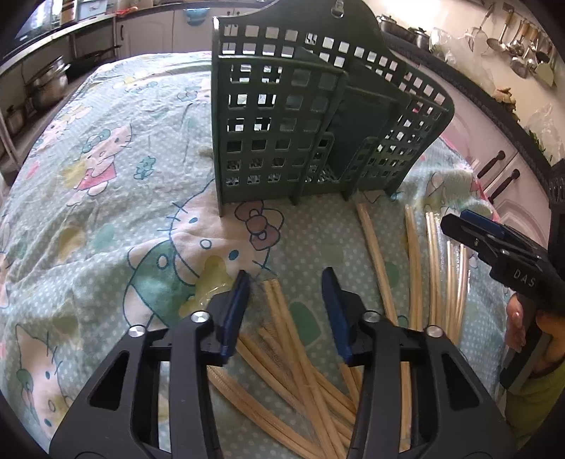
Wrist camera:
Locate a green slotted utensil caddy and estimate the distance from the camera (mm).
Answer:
x=282, y=134, 114 millimeters
